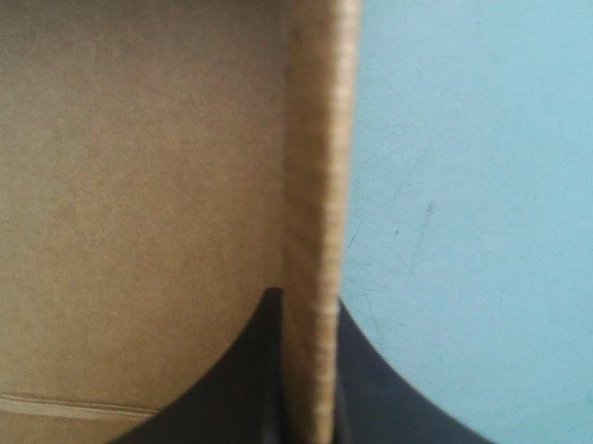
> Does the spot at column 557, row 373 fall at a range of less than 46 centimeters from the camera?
Yes.
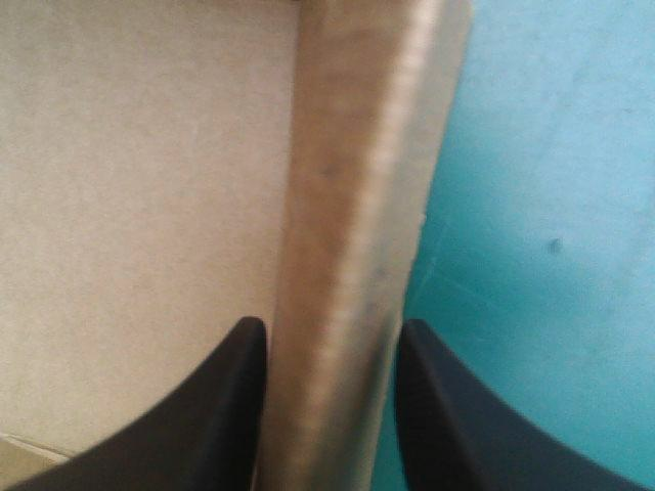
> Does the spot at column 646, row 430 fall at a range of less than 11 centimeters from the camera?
No.
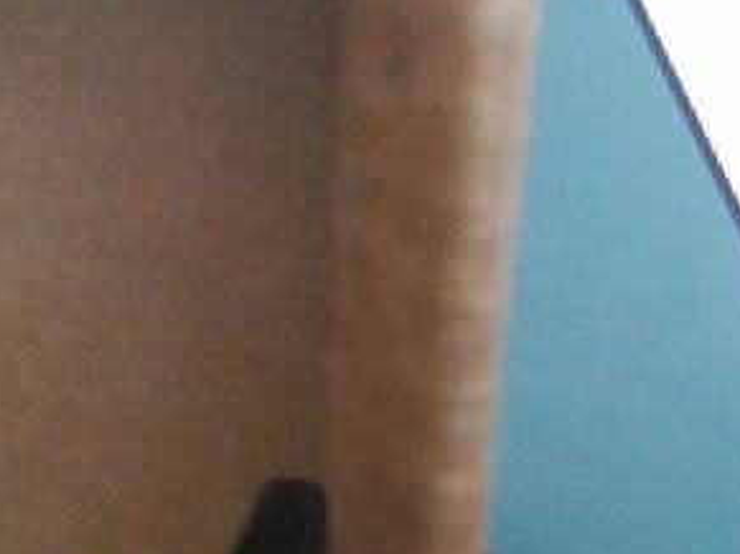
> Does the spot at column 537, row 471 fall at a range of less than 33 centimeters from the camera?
Yes.
